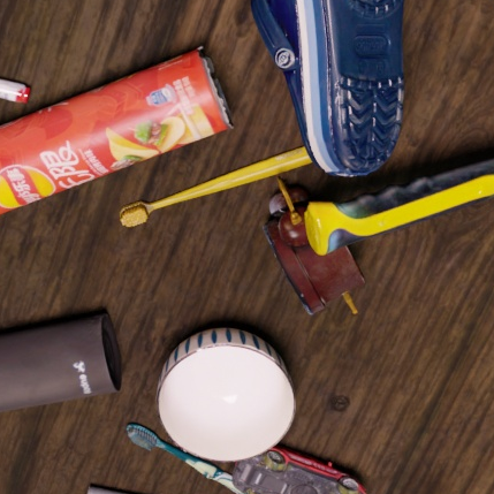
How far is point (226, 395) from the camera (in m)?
0.879
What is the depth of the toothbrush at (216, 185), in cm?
87.6
